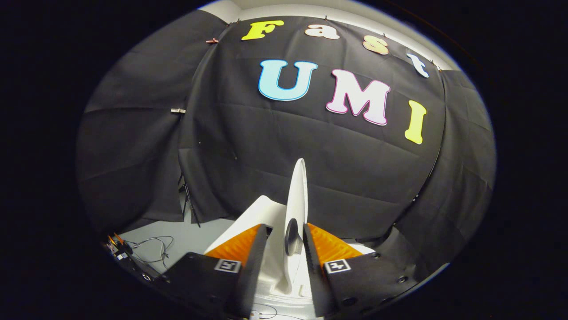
The surface at (282, 138) closer than 50 cm to the lens? Answer: No.
depth from camera for the surface at (343, 106)
Measure in centimetres. No need to be exact. Answer: 71
The surface at (310, 126) closer than 34 cm to the lens? Answer: No.
Work out how much farther the surface at (256, 196) lies from the camera than the surface at (298, 150) does. Measure in centimetres. No need to be exact. Answer: 15
Guess how far the surface at (216, 211) is from the lens. Measure in centimetres. No need to be exact. Answer: 107
Calculate the distance from the surface at (282, 138) to the surface at (216, 211). Measure in centimetres. No need to be exact. Answer: 91
